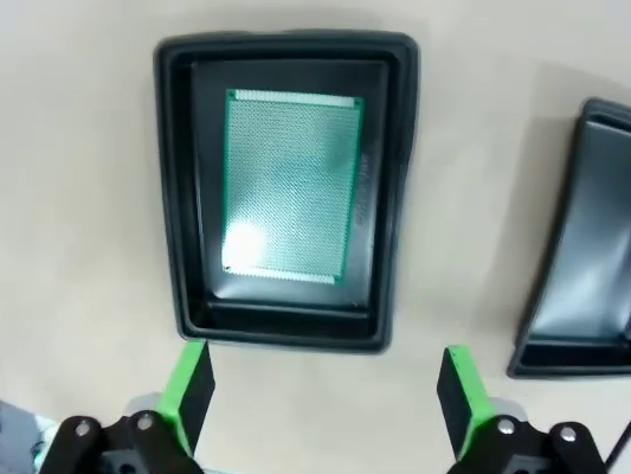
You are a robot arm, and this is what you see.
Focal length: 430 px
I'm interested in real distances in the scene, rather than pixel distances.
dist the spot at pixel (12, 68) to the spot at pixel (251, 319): 25.9cm
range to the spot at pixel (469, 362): 12.1cm
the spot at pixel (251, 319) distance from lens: 27.9cm
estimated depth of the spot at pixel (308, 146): 24.6cm
